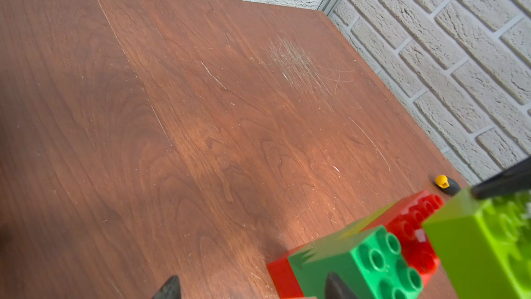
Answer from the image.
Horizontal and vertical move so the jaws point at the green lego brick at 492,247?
Approximately 9.4 cm to the right and 1.9 cm up.
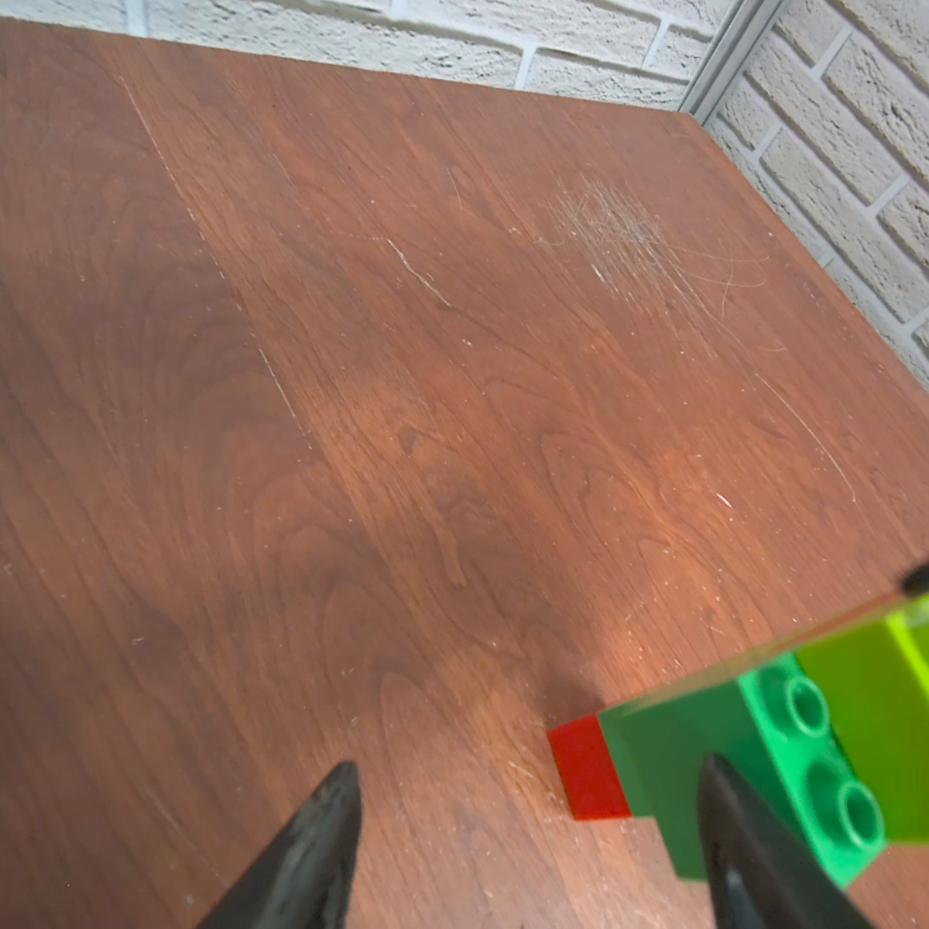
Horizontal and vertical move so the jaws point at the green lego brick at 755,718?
Approximately 3.9 cm to the right and 1.0 cm up.
